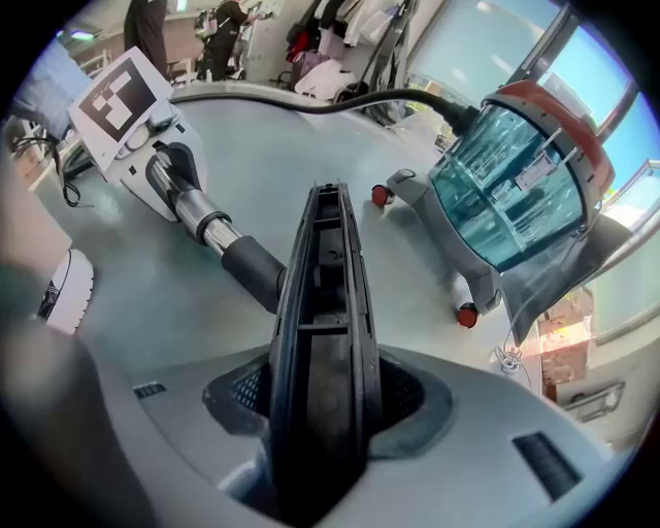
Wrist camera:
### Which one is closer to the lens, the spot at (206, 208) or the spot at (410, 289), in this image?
spot at (206, 208)

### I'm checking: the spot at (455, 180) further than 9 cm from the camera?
Yes

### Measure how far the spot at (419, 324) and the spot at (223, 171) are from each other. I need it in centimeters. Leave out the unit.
45.0

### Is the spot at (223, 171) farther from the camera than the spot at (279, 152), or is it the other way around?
spot at (279, 152)

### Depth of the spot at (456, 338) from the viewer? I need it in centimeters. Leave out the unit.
24.2

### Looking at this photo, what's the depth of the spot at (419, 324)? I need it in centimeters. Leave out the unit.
22.8

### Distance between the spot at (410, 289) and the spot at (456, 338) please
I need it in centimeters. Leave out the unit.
14.9

